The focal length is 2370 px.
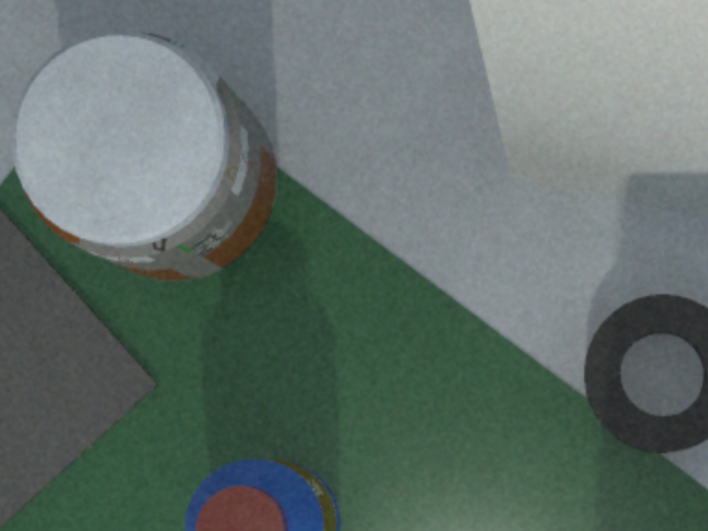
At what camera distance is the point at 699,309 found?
88.5 centimetres

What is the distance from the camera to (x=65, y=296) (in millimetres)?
923

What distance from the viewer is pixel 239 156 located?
82.0 cm

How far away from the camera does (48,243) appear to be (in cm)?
93.0

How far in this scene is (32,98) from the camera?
0.809 metres

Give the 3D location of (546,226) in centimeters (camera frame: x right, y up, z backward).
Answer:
(7.4, 1.5, -91.3)

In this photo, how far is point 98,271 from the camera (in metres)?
0.927

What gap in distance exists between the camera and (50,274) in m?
0.924

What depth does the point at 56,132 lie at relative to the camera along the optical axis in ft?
2.648

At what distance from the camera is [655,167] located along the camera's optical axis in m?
0.797
